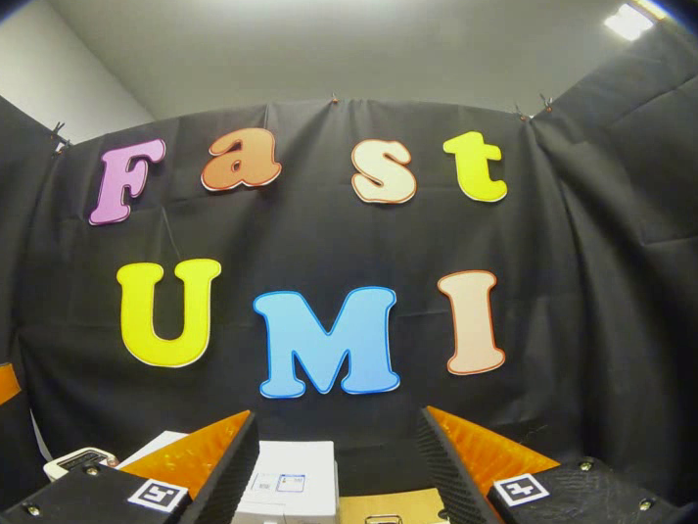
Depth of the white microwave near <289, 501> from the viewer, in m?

Estimated at 0.343 m.

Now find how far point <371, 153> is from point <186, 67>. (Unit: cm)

About 180.6 cm apart.

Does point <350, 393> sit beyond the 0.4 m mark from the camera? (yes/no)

Yes

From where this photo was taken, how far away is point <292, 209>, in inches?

About 31.2 in from the camera.

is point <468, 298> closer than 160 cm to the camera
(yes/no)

Yes

